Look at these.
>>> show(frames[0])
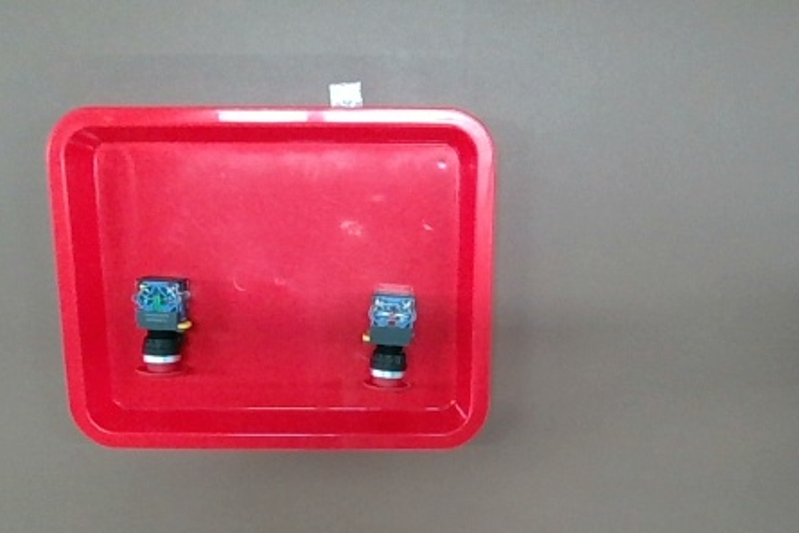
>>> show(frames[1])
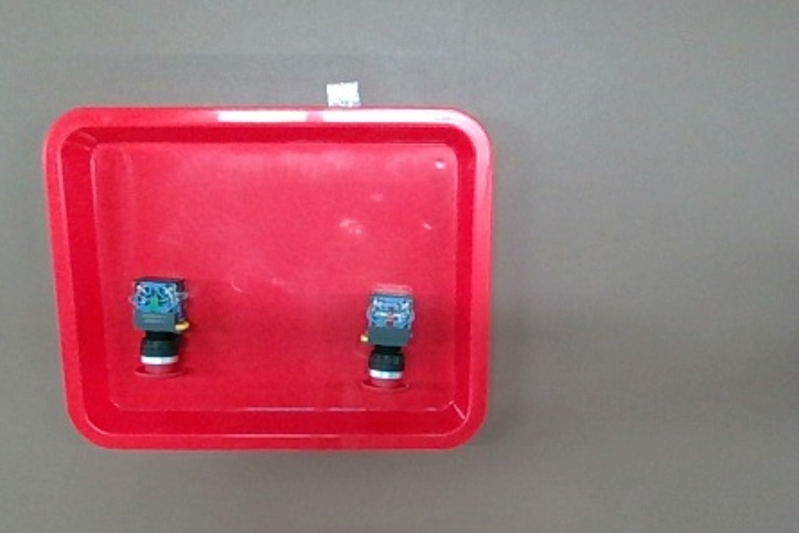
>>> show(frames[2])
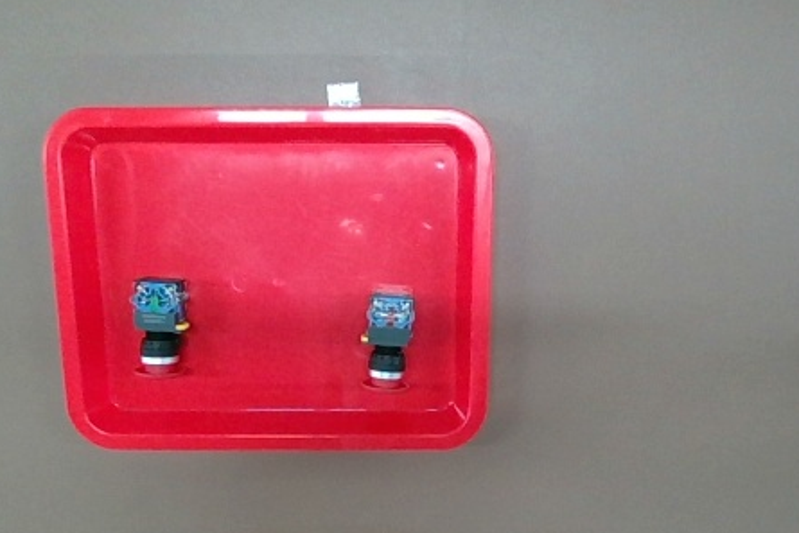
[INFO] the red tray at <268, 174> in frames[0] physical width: 33.1 centimetres
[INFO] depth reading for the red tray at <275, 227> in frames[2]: 54.6 centimetres
